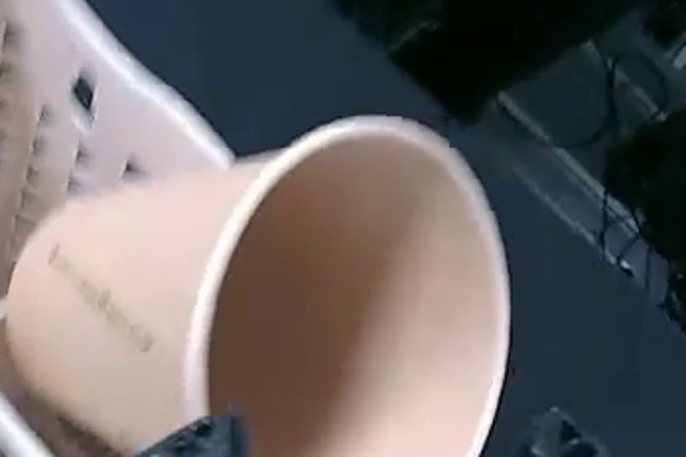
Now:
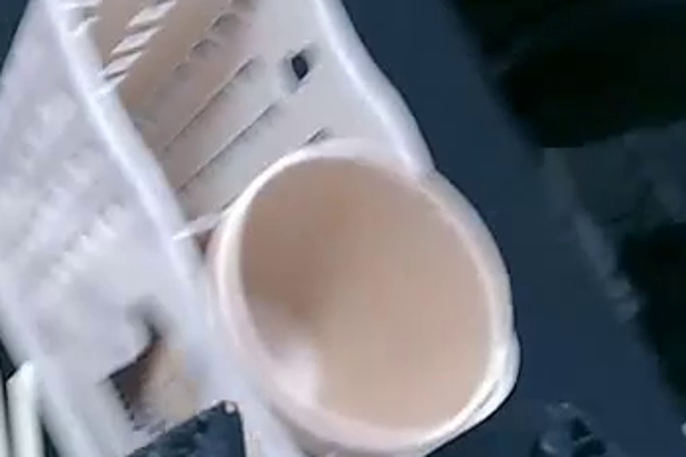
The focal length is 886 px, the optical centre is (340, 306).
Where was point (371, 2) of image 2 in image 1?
[212, 5]
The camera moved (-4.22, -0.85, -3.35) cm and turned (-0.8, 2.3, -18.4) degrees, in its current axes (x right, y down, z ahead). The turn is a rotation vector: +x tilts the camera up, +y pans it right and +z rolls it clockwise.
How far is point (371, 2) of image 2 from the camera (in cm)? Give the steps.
Same point in image 1: (212, 5)
Lens distortion: small
With the camera's turn undone = (212, 5) rotated by (0.8, -2.3, 18.4) degrees = (280, -41)
Disparity in x = 280 − 371 = -91 px
Pixels from centre = 280 − 340 = -60 px
Depth = (focal length × move right − pixels from centre × move ahead) ÷ disparity = (886 × (-4.22) − (-60) × (-3.35)) ÷ (-91) = (-3738.92 − 201) ÷ (-91) = -3939.92 ÷ (-91) = 43.3 cm
